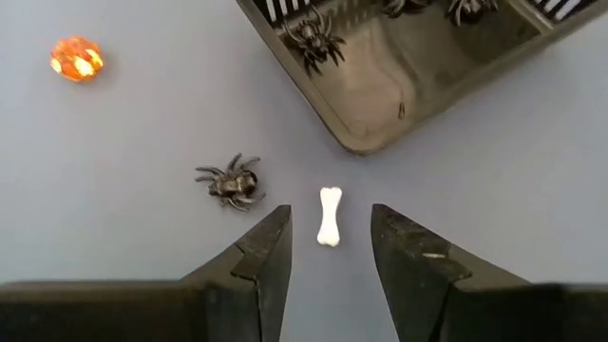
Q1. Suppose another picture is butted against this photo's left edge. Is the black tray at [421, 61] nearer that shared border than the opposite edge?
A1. no

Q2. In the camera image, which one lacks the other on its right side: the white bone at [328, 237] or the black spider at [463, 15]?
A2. the black spider

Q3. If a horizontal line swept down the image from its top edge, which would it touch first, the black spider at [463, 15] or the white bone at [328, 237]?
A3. the black spider

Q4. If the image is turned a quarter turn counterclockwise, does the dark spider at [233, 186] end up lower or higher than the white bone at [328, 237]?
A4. lower

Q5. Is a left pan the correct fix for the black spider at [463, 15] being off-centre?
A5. no

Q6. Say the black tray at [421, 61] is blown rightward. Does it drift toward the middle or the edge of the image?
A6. the edge

